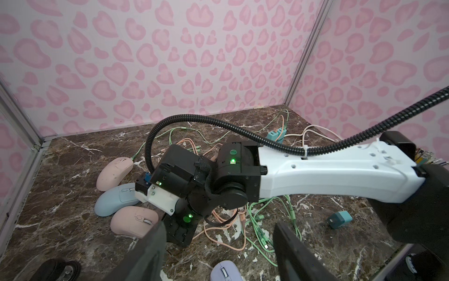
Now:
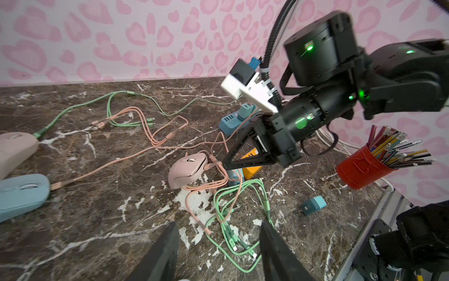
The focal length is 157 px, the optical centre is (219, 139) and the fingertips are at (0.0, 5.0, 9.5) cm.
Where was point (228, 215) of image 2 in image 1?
[259, 220]
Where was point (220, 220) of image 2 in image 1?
[254, 224]
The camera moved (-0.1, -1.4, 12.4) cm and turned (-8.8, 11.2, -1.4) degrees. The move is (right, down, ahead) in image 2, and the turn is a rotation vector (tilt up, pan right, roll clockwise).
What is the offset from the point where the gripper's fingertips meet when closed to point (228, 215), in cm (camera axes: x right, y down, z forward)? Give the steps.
Same point in image 1: (259, 220)
Lens distortion: small
Corrected for the turn = (259, 220) rotated by (8.8, -11.2, 1.4) degrees = (224, 190)
Shift in y = 190 − 215 = -25 px
Pixels from centre = 190 − 139 = 51 px
Depth = (focal length × move down − pixels from centre × move ahead) / shift = (157 × (-1.4) − 51 × 12.4) / (-25) = (-219.8 − 632.4) / (-25) = -852.2 / (-25) = 34.1 cm
Right of the camera ≈ 1.9 cm
Down from the camera ≈ 15.4 cm
From the fingertips = (right, down, depth) − fingertips = (1.9, 15.4, 34.1) − (0.0, 5.0, 9.5) = (1.9, 10.4, 24.6) cm
If I closed now, would that point be between the fingertips? no
